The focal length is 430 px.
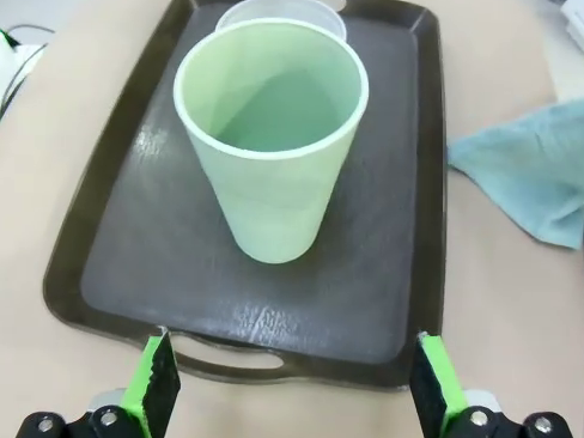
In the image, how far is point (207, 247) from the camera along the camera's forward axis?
0.319 meters

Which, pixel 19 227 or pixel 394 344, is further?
pixel 19 227

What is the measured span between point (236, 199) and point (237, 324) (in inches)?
4.49

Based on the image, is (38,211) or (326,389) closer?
(326,389)

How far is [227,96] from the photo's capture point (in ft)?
0.750

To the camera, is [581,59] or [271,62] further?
[581,59]

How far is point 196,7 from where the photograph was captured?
1.453ft

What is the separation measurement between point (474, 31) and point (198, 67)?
38.0 centimetres

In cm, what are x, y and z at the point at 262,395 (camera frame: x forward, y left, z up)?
(27.7, 2.0, -11.9)

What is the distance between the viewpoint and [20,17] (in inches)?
71.36

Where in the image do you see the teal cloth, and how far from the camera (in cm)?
[552, 170], 29.9 cm

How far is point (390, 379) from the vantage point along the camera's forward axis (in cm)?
27.2

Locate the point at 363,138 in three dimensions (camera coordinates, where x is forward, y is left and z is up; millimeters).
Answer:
(362, -61, 69)

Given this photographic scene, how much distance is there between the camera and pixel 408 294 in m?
0.301

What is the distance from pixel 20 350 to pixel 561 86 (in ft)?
6.641

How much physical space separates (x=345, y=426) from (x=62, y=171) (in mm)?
316

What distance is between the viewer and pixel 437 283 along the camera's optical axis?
29.1cm

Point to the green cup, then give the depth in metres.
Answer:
(273,140), 0.270 metres

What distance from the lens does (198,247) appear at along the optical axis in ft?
1.047
